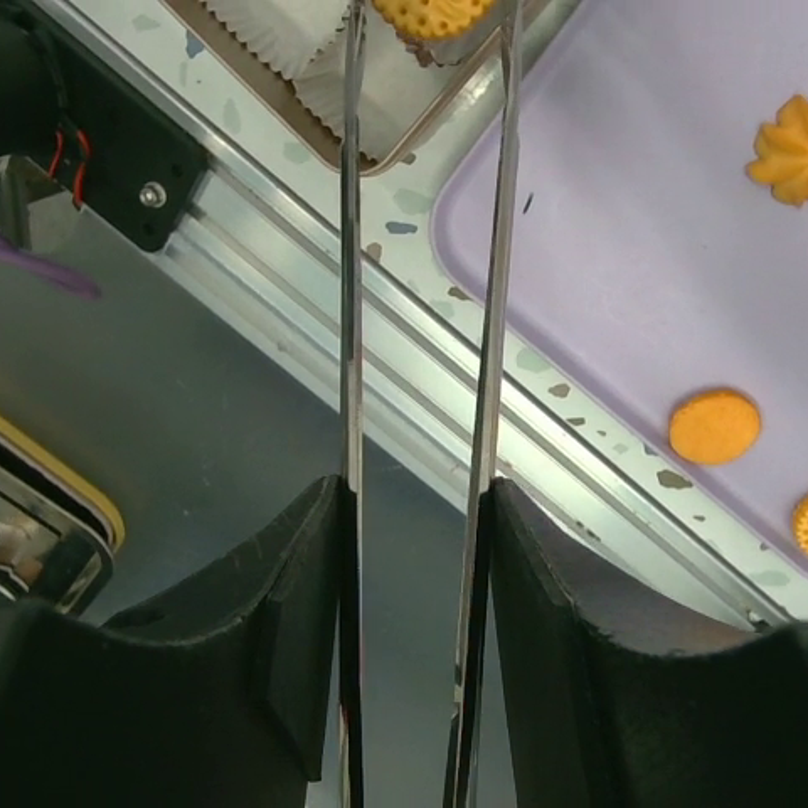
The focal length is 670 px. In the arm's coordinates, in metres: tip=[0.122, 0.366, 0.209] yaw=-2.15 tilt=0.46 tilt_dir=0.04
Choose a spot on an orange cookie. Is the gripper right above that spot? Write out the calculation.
Orange cookie: at (717, 425)
Where the gripper would land: (535, 259)
Error right in the image ≈ 0.096 m
Error up in the image ≈ -0.074 m
Image right, in the arm's axes = (cos(yaw), sin(yaw)) = (cos(-2.15), sin(-2.15)) = (-0.547, -0.837)
Image up, in the arm's axes = (-sin(yaw), cos(yaw)) = (0.837, -0.547)
Move = error right × image right + error up × image up = 0.096 × (-0.547, -0.837) + (-0.074) × (0.837, -0.547) = (-0.114, -0.040) m
Goal = tip + move = (0.122, 0.366) + (-0.114, -0.040) = (0.008, 0.326) m
Distance to move = √((-0.114)² + (-0.040)²) = 0.121 m
Lined up (within 0.02 m)? 0.121 ≥ 0.02, so no
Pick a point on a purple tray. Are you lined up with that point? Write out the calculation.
Purple tray: at (669, 281)
Where the gripper would land: (535, 259)
Error right in the image ≈ 0.062 m
Error up in the image ≈ -0.006 m
Image right, in the arm's axes = (cos(yaw), sin(yaw)) = (cos(-2.15), sin(-2.15)) = (-0.547, -0.837)
Image up, in the arm's axes = (-sin(yaw), cos(yaw)) = (0.837, -0.547)
Move = error right × image right + error up × image up = 0.062 × (-0.547, -0.837) + (-0.006) × (0.837, -0.547) = (-0.039, -0.049) m
Goal = tip + move = (0.122, 0.366) + (-0.039, -0.049) = (0.083, 0.317) m
Distance to move = √((-0.039)² + (-0.049)²) = 0.063 m
Lined up (within 0.02 m)? 0.063 ≥ 0.02, so no
